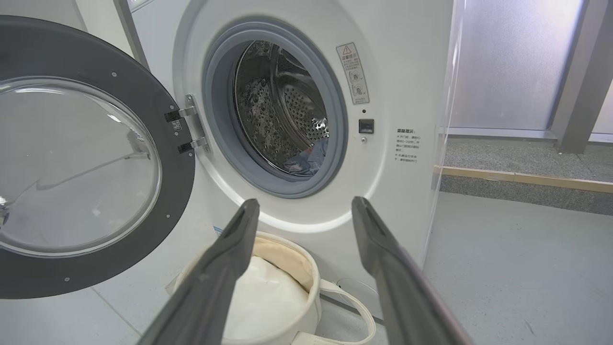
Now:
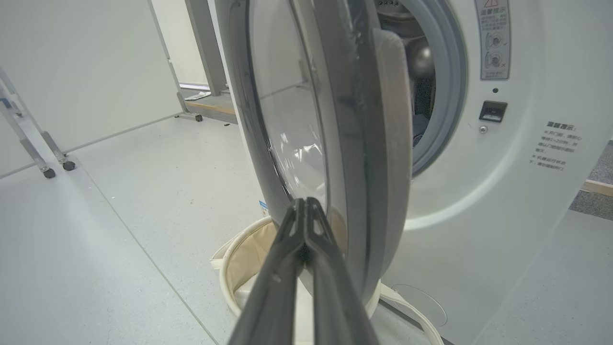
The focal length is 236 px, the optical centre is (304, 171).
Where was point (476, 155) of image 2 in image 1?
[365, 160]
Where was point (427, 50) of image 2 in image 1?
[317, 87]
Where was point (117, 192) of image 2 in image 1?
hidden
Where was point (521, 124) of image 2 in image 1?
[383, 133]
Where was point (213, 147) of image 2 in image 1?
hidden
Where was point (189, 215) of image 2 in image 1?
hidden
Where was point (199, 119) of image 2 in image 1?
hidden
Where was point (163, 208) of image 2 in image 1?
hidden
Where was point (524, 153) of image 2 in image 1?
[390, 153]
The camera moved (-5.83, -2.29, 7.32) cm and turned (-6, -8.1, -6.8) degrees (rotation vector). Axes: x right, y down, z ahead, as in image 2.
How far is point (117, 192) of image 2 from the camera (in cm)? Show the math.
Same point in image 1: hidden, so can't triangulate
Estimated depth ≈ 112.0 cm
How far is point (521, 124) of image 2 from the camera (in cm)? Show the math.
Same point in image 1: (383, 133)
Lens distortion: too large to triangulate
Estimated depth ≈ 23.4 cm
